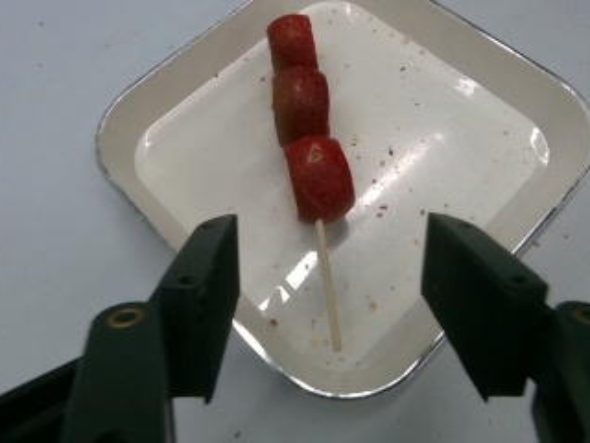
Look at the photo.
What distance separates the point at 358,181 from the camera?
Around 16 cm
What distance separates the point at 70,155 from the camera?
Around 17 cm
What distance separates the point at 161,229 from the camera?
Around 14 cm
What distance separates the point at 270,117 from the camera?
Around 17 cm
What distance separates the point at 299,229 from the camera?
Around 15 cm
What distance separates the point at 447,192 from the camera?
Around 16 cm
